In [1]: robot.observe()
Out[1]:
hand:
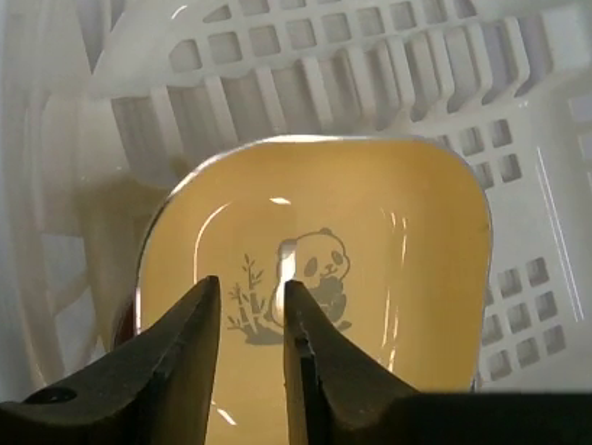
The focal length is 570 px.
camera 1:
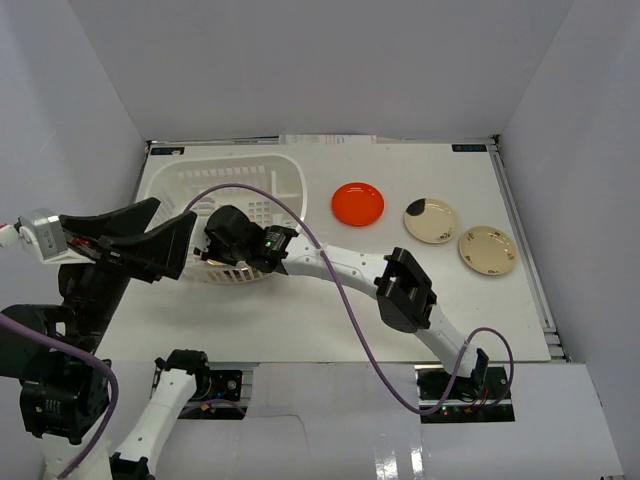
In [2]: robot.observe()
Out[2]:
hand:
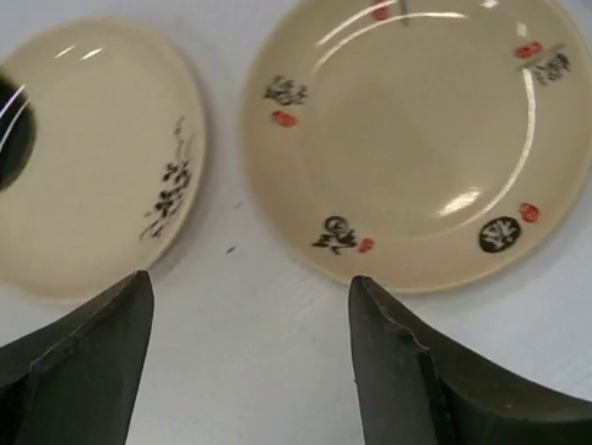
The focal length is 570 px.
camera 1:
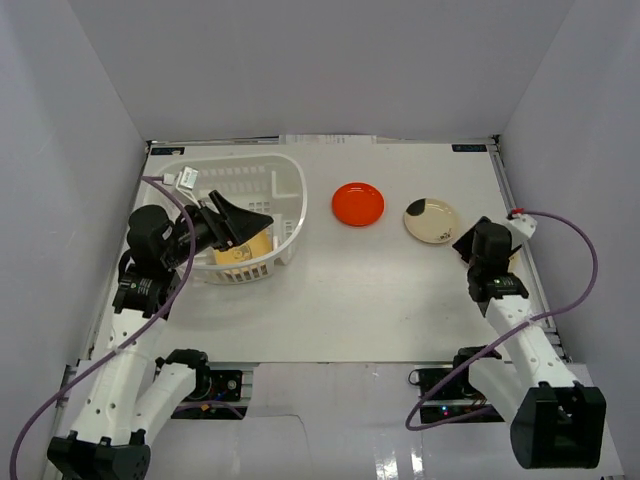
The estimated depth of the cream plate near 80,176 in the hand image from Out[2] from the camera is 297 mm.
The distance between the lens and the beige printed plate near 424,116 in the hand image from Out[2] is 256 mm.
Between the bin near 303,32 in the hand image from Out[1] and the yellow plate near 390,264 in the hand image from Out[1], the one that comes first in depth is the yellow plate.
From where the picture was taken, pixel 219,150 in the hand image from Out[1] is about 289 mm away.
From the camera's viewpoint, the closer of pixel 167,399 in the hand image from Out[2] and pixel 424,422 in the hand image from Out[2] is pixel 424,422 in the hand image from Out[2].
